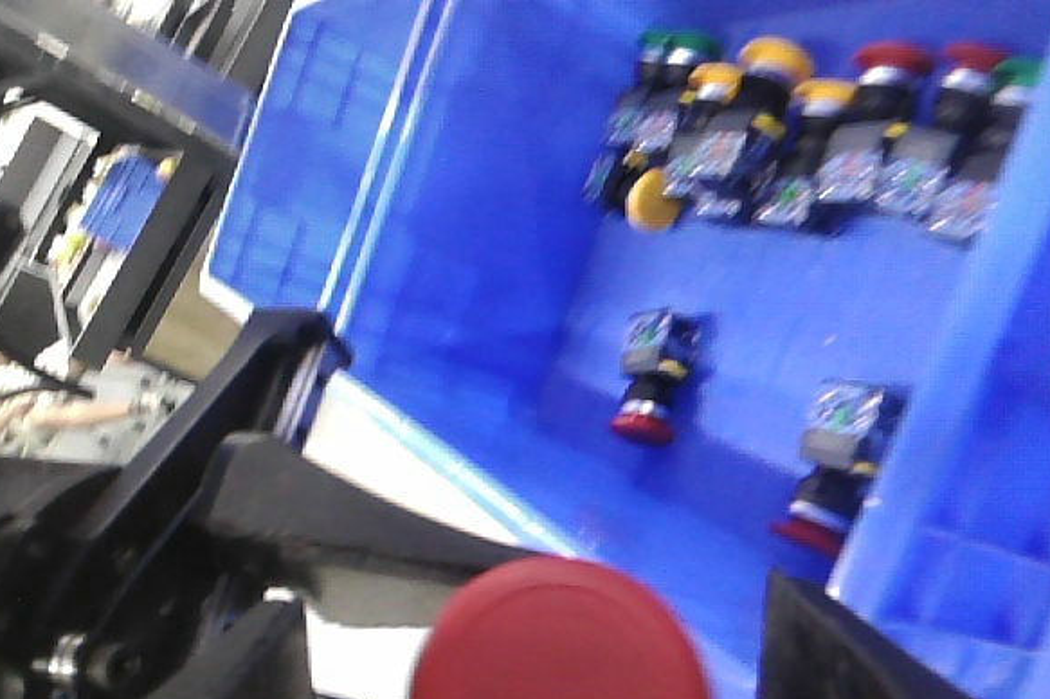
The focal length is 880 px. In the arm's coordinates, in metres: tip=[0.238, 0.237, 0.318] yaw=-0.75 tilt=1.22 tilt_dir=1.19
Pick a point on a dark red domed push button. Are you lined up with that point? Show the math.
Dark red domed push button: pixel (561, 698)
Spot straight below the gripper: (539, 655)
Gap right in the picture ≈ 0.003 m
Gap up in the picture ≈ -0.006 m
Picture right, in the arm's axes = (cos(yaw), sin(yaw)) = (cos(-0.75), sin(-0.75)) = (0.732, -0.682)
Picture up, in the arm's axes = (-sin(yaw), cos(yaw)) = (0.682, 0.732)
Move = gap right × picture right + gap up × picture up = 0.003 × (0.732, -0.682) + (-0.006) × (0.682, 0.732) = (-0.002, -0.006) m
Target = tip + move = (0.238, 0.237) + (-0.002, -0.006) = (0.236, 0.231) m
Length of the move = √((-0.002)² + (-0.006)²) = 0.006 m
Lined up (within 0.02 m)? 0.006 < 0.02, so yes
